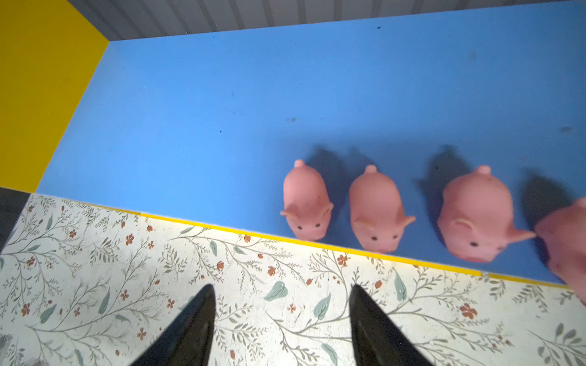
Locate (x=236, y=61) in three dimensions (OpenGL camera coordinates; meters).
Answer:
(-0.048, 0.115, -0.216)

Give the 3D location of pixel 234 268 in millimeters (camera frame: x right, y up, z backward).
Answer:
(-68, -122, -294)

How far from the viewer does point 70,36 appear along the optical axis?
23.8cm

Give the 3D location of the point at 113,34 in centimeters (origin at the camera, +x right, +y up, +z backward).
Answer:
(-36.3, 28.9, -44.1)

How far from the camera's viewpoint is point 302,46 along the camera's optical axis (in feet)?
0.666

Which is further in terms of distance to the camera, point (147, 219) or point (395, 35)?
point (147, 219)

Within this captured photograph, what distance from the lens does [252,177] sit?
17.2 cm

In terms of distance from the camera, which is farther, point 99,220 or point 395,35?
point 99,220

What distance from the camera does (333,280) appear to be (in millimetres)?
264

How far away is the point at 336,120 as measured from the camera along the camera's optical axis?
171mm

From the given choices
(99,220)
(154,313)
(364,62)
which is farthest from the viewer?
(99,220)

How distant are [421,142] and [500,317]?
0.220 meters

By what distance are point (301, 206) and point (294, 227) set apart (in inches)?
0.59

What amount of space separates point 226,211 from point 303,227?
69 mm

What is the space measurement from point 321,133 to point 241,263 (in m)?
0.214

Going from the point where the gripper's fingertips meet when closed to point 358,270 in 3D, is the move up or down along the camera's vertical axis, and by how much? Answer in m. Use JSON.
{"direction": "down", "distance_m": 0.060}

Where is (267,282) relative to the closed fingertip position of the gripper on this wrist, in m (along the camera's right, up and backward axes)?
(-0.020, -0.083, -0.185)

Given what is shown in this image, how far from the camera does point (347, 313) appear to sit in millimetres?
249

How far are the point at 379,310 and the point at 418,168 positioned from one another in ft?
0.350

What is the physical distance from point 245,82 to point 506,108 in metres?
0.209

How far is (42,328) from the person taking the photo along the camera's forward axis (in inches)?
12.92

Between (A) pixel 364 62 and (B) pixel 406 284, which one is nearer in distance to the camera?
(A) pixel 364 62

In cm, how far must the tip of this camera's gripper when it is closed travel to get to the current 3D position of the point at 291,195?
5.9

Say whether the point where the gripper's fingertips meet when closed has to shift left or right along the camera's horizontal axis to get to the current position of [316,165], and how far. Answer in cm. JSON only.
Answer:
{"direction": "right", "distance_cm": 2.8}

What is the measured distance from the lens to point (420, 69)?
0.169m

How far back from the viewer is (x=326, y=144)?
16.7 cm

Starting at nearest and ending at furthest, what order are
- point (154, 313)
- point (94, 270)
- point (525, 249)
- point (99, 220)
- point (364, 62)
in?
1. point (525, 249)
2. point (364, 62)
3. point (154, 313)
4. point (94, 270)
5. point (99, 220)
